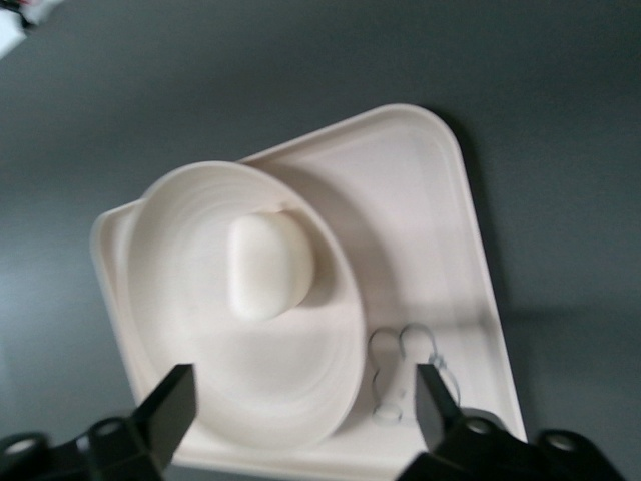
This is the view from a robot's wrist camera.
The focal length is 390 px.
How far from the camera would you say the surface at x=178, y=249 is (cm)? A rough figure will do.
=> 29cm.
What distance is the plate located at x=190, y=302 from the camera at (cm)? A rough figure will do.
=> 30cm, roughly.
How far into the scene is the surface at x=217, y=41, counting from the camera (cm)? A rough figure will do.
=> Maybe 25cm.
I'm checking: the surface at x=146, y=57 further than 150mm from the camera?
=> yes
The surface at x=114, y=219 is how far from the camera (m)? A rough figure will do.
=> Roughly 0.32m from the viewpoint.
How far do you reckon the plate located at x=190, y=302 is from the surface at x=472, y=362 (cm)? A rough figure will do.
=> ~20cm
